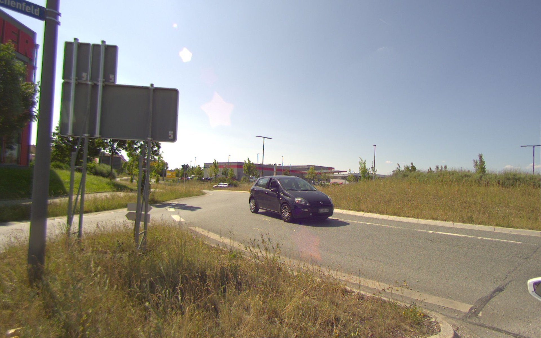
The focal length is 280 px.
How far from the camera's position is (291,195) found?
9.21 meters

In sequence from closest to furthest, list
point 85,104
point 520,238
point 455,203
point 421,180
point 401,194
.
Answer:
1. point 85,104
2. point 520,238
3. point 455,203
4. point 401,194
5. point 421,180

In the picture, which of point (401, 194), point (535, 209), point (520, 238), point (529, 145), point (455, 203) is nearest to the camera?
point (520, 238)

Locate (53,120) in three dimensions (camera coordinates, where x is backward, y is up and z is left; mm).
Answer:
(-4521, 789, 3564)

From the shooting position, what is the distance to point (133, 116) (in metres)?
4.69

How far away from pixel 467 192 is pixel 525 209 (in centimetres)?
201

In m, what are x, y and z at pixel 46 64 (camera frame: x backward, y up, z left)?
(-3.09, 1.14, 2.52)

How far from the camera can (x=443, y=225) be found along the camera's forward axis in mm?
8396

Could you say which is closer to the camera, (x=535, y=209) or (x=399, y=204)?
(x=535, y=209)

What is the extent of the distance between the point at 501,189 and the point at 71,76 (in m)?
16.0

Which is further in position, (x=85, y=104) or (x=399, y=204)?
(x=399, y=204)

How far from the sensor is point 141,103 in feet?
15.4

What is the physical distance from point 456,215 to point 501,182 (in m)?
5.65

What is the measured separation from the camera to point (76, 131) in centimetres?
448

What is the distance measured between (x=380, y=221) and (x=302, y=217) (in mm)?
2515

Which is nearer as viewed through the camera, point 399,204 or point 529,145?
point 399,204

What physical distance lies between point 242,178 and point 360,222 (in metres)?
65.4

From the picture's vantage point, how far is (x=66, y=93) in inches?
179

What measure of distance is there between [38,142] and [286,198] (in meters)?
6.88

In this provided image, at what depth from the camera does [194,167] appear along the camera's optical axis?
262 feet

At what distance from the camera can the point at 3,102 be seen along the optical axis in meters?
12.4

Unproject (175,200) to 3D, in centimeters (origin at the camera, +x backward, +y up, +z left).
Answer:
(-1525, -155, 532)

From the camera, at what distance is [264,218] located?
916 cm
